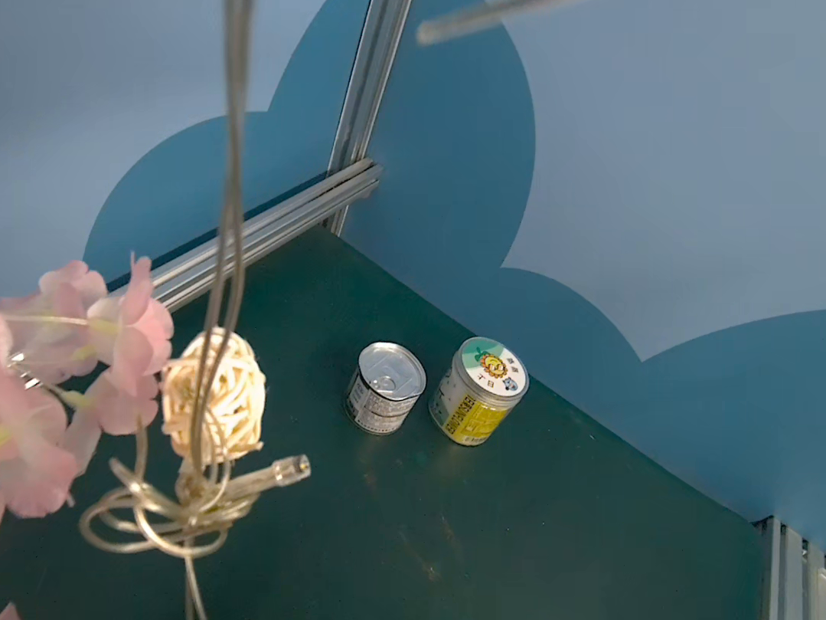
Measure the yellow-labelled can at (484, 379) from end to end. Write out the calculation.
Real span ≈ 11.5 cm
Opposite edges: (442, 431), (509, 350)
Span in pixels = √((509 − 442)² + (431 − 350)²) = 105 px
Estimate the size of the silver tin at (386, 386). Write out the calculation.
Real span ≈ 9.6 cm
Opposite edges: (372, 433), (400, 345)
Span in pixels = √((400 − 372)² + (433 − 345)²) = 92 px
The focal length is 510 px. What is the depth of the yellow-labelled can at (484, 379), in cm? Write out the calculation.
Depth = focal length × real span / span in pixels = 510 × 11.5 / 105 = 55.9 cm
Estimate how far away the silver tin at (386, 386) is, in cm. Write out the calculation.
Depth = focal length × real span / span in pixels = 510 × 9.6 / 92 = 53.2 cm
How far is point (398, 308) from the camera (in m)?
0.680
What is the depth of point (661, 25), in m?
0.491
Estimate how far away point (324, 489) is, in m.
0.496
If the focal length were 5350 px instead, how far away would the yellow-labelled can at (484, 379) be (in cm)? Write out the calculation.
Depth = focal length × real span / span in pixels = 5350 × 11.5 / 105 = 586.0 cm
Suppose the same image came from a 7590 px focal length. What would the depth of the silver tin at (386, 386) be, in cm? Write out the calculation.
Depth = focal length × real span / span in pixels = 7590 × 9.6 / 92 = 792.0 cm
